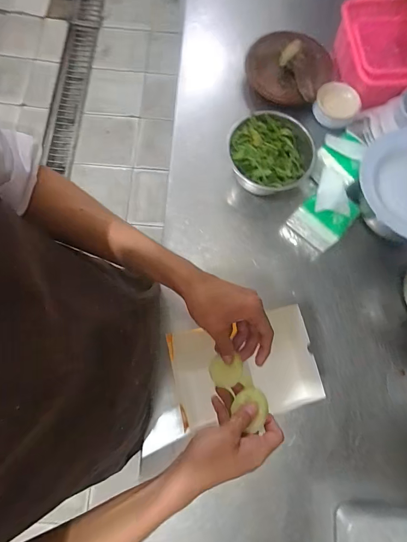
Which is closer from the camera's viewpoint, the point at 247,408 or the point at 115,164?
the point at 247,408

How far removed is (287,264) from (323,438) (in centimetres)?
31.2

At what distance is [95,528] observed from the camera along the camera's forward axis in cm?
33.0

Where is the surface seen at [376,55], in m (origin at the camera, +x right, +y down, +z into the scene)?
(0.339, -0.425, 0.634)

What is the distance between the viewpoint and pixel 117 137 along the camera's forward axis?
166.2cm

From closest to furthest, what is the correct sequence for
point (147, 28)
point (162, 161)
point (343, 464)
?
point (343, 464), point (162, 161), point (147, 28)

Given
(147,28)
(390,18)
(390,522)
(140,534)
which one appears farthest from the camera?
(147,28)

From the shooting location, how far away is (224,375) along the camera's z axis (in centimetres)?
43.1

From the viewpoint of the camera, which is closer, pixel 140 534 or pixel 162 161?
pixel 140 534

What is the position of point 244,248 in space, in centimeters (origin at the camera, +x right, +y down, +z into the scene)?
(8.3, -4.6, 66.8)

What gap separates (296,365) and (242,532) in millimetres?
278

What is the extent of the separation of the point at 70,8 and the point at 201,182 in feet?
6.179

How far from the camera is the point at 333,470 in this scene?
0.574 m

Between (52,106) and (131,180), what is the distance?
2.050ft

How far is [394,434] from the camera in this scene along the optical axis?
0.624 m

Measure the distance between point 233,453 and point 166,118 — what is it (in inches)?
64.89

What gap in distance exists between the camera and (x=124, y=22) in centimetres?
181.9

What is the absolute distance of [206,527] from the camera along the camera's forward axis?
0.546 m

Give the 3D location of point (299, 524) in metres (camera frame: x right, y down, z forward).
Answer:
(0.155, 0.409, 0.553)

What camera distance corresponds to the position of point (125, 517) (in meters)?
0.332

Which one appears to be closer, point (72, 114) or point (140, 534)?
point (140, 534)

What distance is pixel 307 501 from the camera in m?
0.558

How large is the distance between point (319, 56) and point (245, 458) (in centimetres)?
84.0
